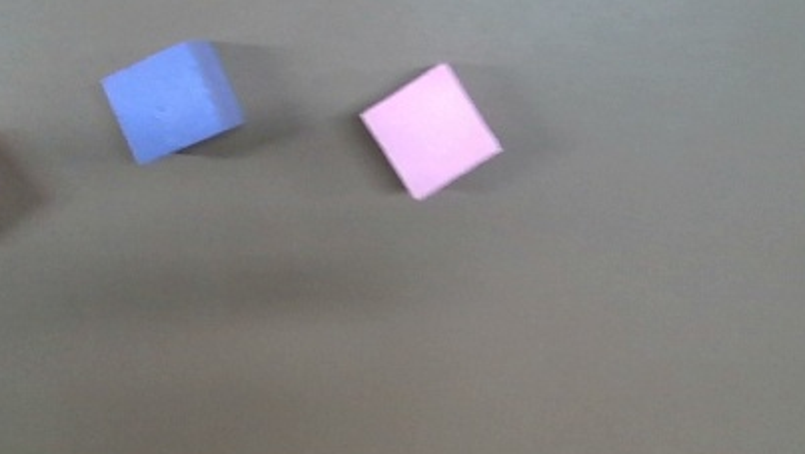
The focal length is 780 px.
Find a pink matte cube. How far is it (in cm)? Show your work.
Pixel: (428, 129)
Edge pixels: (403, 89), (458, 174)
Size in pixels = sqrt((458 - 403)^2 + (174 - 89)^2) = 101 px
Actual size: about 6.1 cm
Distance = focal length * actual size / size in pixels = 780 * 6.1 / 101 = 47.1 cm
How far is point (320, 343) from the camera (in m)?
0.561
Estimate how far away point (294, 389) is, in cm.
57.0
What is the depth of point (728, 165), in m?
0.514
